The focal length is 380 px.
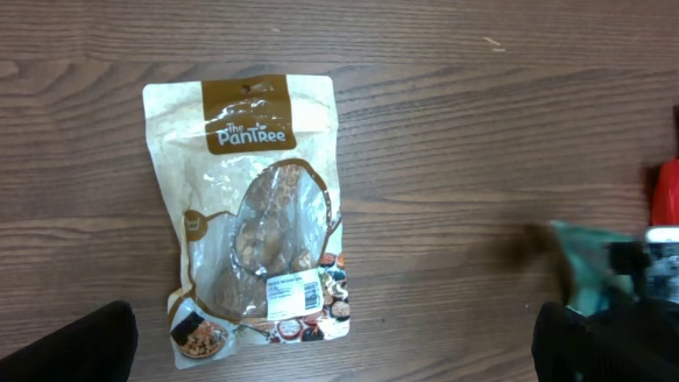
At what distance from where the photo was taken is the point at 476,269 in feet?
1.242

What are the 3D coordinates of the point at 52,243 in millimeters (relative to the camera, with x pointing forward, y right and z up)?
(292, -228, -42)

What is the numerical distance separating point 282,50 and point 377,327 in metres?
0.267

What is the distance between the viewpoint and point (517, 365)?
394 millimetres

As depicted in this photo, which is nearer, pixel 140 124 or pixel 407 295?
pixel 140 124

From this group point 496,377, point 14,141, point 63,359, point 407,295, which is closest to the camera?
point 63,359

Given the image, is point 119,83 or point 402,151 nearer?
point 119,83

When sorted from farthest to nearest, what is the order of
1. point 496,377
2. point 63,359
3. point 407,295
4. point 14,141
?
point 496,377 → point 407,295 → point 14,141 → point 63,359

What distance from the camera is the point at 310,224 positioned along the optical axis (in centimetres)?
32.0

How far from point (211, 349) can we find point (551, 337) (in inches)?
10.91

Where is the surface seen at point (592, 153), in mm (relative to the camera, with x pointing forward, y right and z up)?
(404, 267, 40)

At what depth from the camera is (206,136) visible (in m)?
0.284

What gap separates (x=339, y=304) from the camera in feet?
1.093

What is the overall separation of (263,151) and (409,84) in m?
0.153

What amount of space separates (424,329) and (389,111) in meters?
0.211

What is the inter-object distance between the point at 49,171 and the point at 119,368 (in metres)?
0.274

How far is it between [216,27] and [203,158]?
0.386ft

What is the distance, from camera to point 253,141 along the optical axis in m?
0.295

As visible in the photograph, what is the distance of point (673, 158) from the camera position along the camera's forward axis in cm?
43.1

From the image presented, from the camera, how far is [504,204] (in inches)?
15.06

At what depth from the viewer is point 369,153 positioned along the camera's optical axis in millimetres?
348

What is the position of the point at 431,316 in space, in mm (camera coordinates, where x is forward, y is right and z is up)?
(369, 89, -122)

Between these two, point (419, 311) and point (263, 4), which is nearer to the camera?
point (263, 4)
